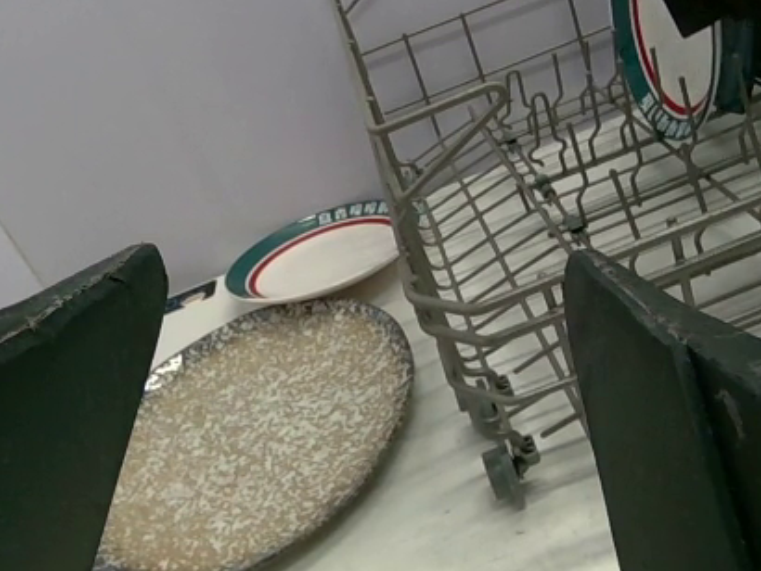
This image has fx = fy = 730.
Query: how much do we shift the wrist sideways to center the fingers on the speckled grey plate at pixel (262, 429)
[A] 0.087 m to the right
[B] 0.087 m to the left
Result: B
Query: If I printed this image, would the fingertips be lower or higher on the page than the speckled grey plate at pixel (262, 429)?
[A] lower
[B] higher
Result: B
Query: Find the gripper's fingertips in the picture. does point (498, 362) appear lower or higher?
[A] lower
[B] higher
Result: A
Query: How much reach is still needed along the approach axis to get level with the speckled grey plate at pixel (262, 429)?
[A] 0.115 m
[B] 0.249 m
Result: A
